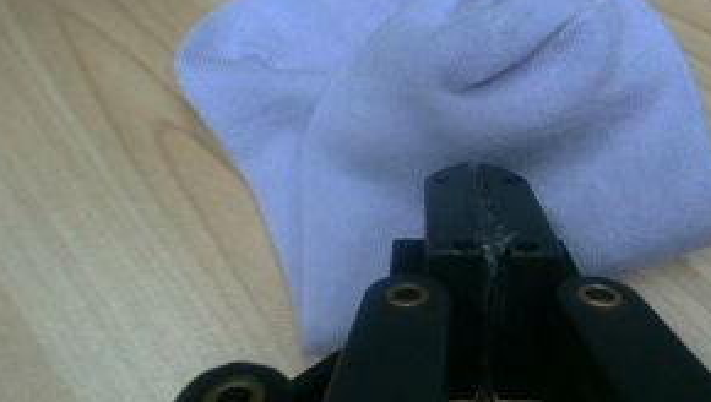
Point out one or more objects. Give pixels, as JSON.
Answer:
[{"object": "lavender sock", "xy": [535, 104]}]

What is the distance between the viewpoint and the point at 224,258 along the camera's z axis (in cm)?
11.9

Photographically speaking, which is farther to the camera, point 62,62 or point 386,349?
point 62,62

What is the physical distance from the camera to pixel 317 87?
0.354ft

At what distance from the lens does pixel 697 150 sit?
102 mm

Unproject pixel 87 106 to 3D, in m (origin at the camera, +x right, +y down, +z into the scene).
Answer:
(-0.065, -0.023, 0.138)

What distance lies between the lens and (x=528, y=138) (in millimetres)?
90

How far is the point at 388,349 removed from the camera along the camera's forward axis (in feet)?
0.20

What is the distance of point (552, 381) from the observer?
0.07 metres

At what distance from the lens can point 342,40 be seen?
0.12m

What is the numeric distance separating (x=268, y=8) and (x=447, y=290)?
0.288 feet

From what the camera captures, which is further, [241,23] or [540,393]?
[241,23]

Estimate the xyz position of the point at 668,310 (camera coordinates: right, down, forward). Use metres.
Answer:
(0.063, 0.022, 0.101)

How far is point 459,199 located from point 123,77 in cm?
9.8

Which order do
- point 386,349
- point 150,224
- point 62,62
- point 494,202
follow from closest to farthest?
point 386,349 < point 494,202 < point 150,224 < point 62,62

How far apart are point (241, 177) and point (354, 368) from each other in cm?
7.5

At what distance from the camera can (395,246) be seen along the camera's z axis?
0.09 metres

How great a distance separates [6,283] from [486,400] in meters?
0.10
